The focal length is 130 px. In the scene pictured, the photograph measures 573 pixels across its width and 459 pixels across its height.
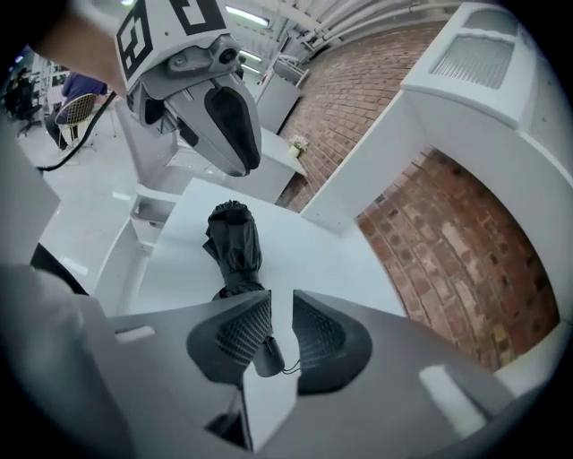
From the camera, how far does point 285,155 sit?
1094 mm

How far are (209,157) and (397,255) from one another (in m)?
0.616

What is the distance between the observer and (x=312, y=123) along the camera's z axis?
3.997 ft

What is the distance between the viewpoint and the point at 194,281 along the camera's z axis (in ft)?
0.653

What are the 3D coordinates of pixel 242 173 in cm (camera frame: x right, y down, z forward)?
(-4.6, -5.6, 13.9)

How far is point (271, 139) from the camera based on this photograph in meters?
1.341

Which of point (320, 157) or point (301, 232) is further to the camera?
point (320, 157)

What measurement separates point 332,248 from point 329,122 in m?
1.092

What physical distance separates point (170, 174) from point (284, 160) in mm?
812

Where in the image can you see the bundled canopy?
(233, 244)

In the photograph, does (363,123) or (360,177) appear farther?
(363,123)

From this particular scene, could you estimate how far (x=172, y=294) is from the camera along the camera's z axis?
16.6 cm

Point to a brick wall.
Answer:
(448, 243)

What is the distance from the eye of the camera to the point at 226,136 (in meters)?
0.114

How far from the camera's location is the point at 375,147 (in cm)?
32.3

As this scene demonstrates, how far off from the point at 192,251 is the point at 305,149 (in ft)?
4.204

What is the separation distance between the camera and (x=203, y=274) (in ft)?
0.703

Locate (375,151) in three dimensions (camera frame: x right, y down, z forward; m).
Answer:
(0.273, -0.221, 0.332)

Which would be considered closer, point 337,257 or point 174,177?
point 337,257
